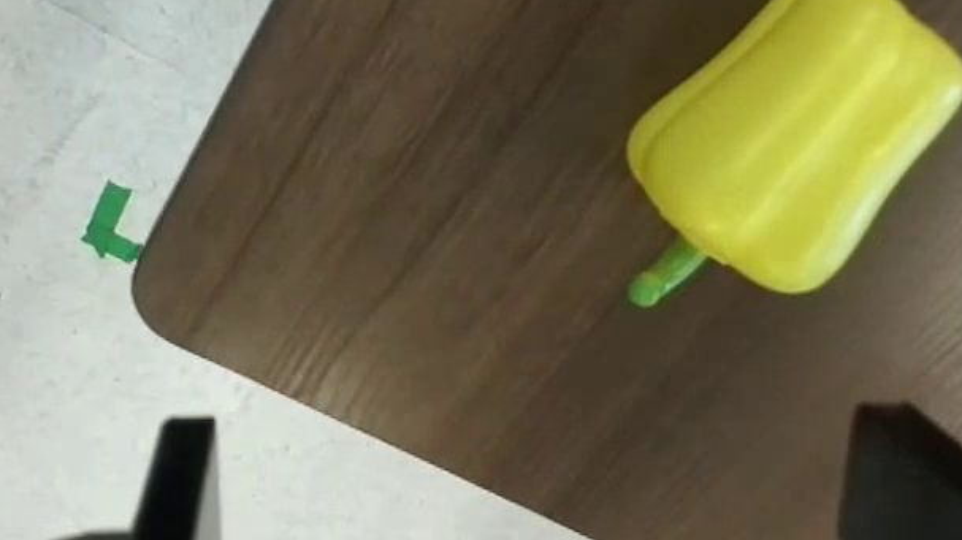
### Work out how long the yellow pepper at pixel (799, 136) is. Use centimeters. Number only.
9.1

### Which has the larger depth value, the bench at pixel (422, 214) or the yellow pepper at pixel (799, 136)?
bench

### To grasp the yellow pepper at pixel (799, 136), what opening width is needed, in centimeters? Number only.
4.6

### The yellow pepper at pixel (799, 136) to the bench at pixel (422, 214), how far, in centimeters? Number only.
9.2

